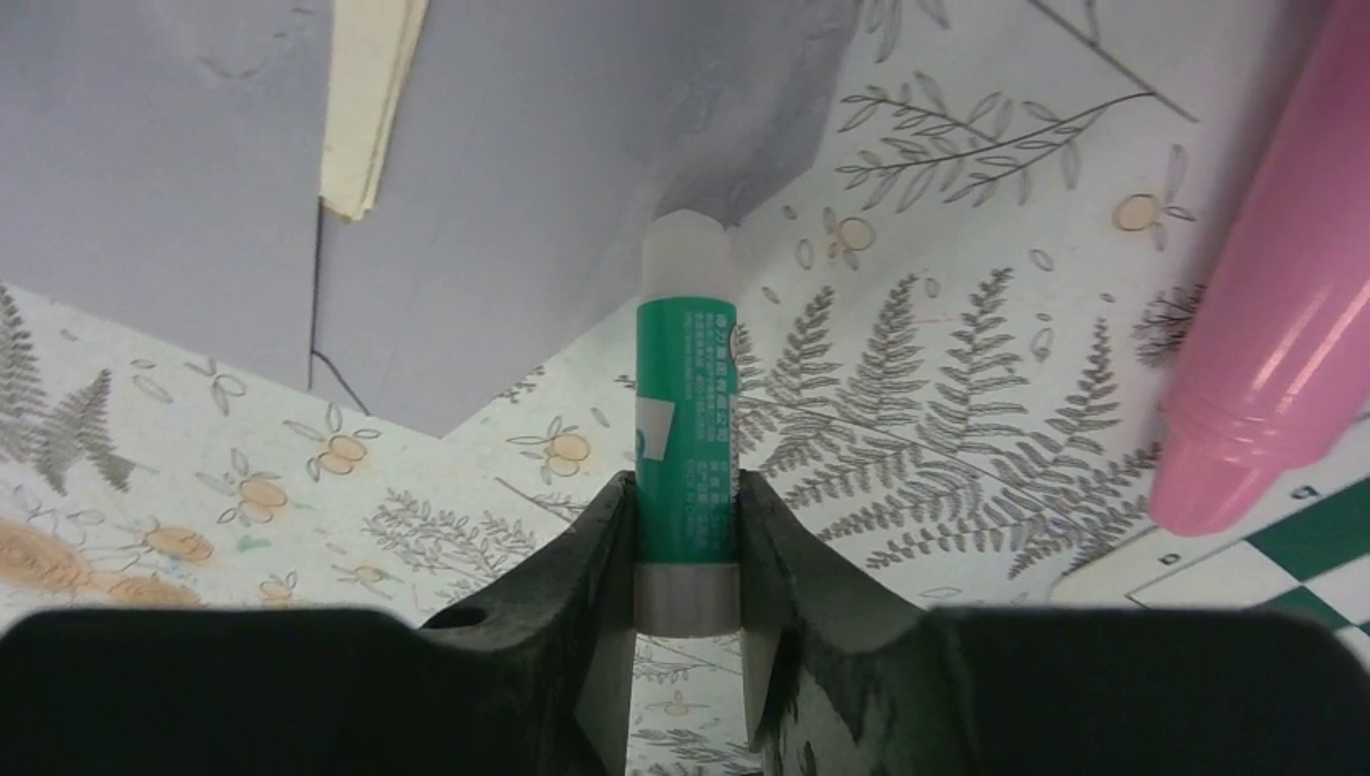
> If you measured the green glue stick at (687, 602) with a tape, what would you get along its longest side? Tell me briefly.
Lengthwise, the green glue stick at (687, 602) comes in at around 78 millimetres.
